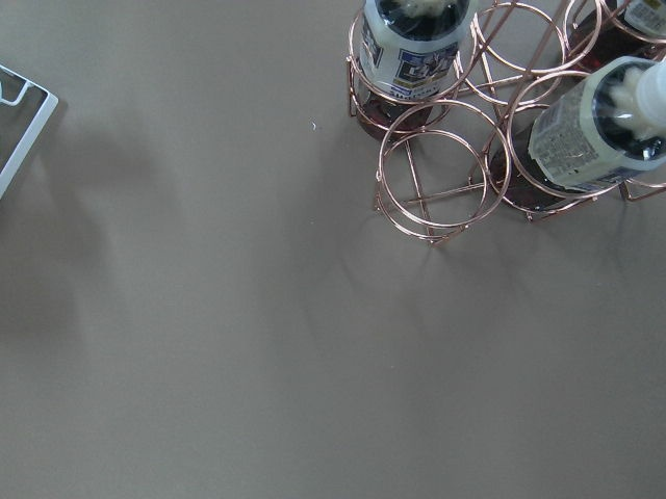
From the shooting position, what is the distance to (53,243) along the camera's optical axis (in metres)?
0.441

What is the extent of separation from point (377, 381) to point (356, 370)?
0.020 metres

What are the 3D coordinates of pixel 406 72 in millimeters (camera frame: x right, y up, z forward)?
(43, 107, 286)

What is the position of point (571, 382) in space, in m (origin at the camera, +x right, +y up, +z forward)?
(0.201, -0.109, 0.407)

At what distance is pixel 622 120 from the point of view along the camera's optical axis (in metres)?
0.241

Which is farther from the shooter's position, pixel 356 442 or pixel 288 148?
pixel 288 148

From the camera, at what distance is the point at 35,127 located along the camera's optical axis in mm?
449

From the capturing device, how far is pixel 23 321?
43.4 cm

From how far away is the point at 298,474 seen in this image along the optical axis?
0.409 metres

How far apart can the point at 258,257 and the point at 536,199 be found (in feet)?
0.763

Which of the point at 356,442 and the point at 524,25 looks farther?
the point at 524,25

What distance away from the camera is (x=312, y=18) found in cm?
45.3

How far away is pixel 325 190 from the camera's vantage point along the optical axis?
0.435 meters

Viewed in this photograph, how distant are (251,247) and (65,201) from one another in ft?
0.588

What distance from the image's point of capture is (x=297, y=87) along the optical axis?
17.57 inches

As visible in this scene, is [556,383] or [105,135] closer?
[556,383]

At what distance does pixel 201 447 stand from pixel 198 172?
243 mm

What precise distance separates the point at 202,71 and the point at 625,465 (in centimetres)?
50.5

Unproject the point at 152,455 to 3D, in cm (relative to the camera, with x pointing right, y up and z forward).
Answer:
(-15.6, -17.5, 41.6)

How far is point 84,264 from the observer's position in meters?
0.437

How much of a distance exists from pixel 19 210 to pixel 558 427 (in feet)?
1.687
